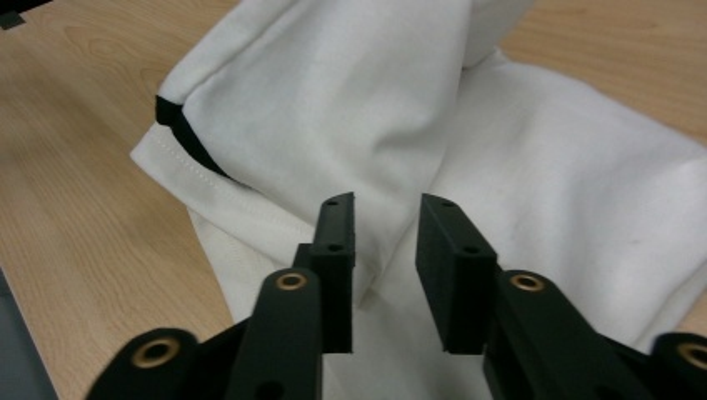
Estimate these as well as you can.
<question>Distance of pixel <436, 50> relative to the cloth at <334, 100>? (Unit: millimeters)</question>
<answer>The distance from the cloth at <334, 100> to pixel <436, 50> is 41 millimeters.</answer>
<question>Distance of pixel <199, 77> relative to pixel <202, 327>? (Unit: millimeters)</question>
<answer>The distance from pixel <202, 327> to pixel <199, 77> is 88 millimeters.</answer>
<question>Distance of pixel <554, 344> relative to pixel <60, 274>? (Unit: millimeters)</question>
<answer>The distance from pixel <60, 274> to pixel <554, 344> is 192 millimeters.</answer>
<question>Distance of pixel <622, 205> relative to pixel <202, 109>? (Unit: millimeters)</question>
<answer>The distance from pixel <202, 109> to pixel <622, 205> is 161 millimeters.</answer>
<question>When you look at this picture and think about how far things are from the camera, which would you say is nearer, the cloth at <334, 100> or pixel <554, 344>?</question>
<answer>Looking at the cloth at <334, 100> and pixel <554, 344>, the camera sits closer to pixel <554, 344>.</answer>
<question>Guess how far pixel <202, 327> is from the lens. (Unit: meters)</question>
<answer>Measured from the camera, pixel <202, 327> is 0.132 meters away.</answer>
